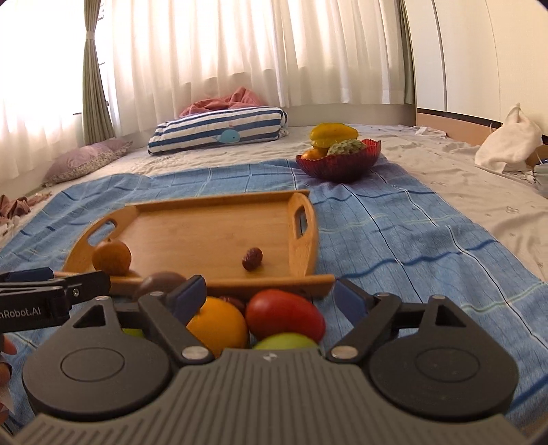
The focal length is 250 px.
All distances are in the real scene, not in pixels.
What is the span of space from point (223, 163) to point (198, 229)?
511mm

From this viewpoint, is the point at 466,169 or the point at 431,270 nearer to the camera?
the point at 431,270

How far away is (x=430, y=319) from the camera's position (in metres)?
0.067

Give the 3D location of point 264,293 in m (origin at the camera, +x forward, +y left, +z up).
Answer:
(0.196, 0.005, -0.059)

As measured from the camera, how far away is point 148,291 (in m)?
0.193

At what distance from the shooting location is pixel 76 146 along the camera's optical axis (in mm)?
1361

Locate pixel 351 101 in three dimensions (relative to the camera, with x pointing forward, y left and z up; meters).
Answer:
(1.566, -0.552, 0.799)

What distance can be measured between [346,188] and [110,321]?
50.2cm

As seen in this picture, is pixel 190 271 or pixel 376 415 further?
pixel 190 271

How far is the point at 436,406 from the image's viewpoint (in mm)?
33

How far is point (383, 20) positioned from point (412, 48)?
1.120ft

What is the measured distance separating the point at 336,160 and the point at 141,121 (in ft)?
5.435

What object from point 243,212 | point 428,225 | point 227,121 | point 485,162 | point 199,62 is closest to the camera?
point 428,225

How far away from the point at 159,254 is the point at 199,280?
24.1 centimetres

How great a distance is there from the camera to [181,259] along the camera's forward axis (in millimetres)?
321

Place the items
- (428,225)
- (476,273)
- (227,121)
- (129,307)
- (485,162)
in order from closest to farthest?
(129,307)
(476,273)
(428,225)
(485,162)
(227,121)

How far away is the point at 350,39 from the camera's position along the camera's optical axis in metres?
1.376

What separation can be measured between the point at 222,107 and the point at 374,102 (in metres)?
1.038

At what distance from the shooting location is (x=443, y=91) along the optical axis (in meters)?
1.011

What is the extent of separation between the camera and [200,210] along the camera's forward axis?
18.10 inches

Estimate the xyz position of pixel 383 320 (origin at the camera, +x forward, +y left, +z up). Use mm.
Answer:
(71, -36, -32)

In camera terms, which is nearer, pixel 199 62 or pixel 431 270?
pixel 431 270

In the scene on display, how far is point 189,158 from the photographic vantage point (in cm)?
102.2
